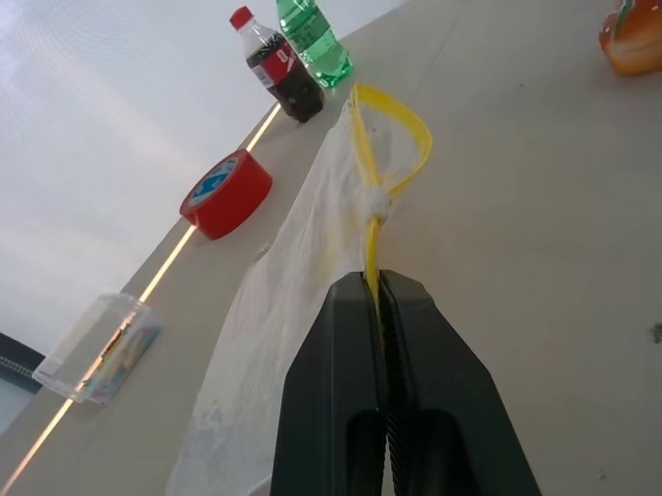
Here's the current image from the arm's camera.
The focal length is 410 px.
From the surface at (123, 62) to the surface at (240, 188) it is 50 cm.
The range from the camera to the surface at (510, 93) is 30 cm.
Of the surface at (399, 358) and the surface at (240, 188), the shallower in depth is the surface at (399, 358).
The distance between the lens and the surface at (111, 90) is 77 cm.
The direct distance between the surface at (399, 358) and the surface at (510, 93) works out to 30 cm.
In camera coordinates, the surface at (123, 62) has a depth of 78 cm.
